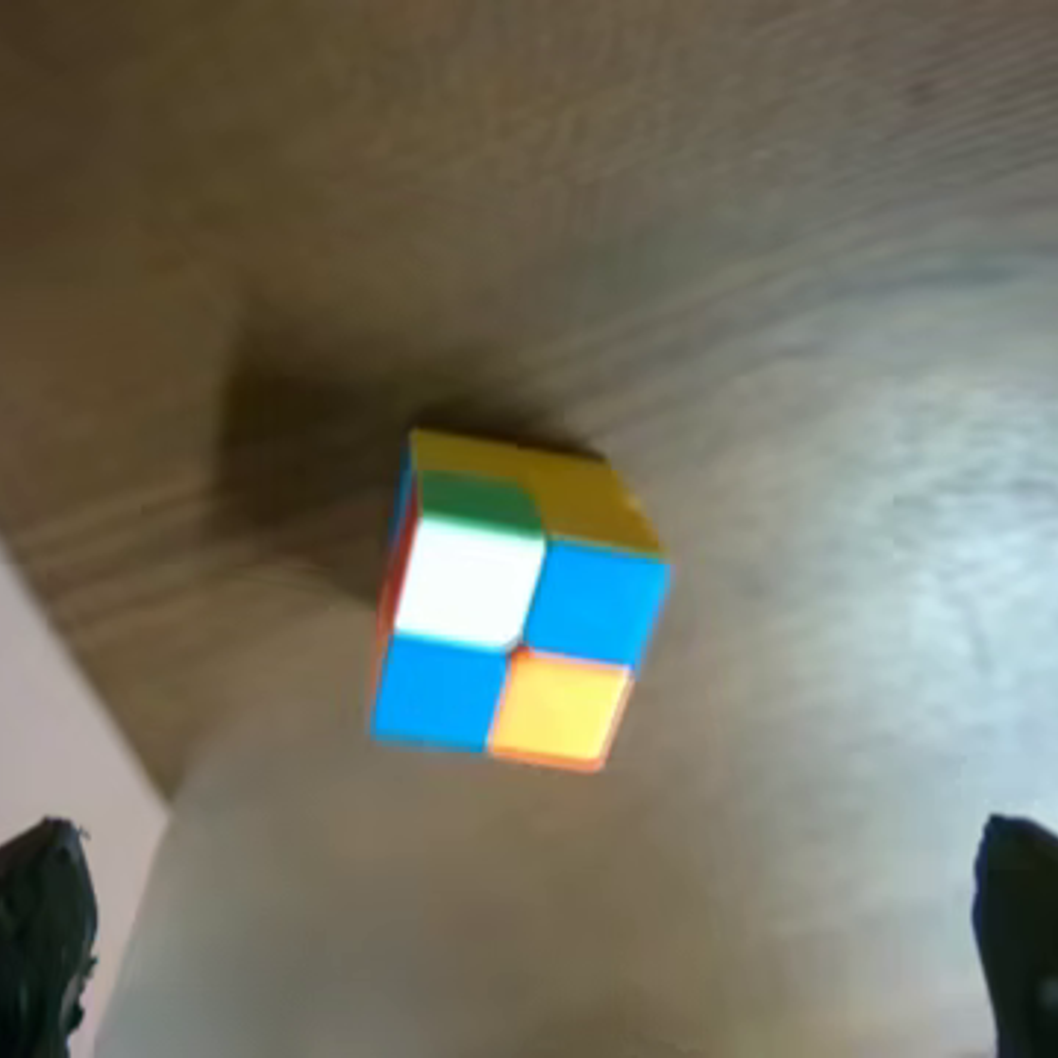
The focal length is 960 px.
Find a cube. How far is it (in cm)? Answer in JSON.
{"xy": [527, 571], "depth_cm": 18.0}
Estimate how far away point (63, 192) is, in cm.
19.0
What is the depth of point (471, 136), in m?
0.19
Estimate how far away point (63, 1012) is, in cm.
8.5
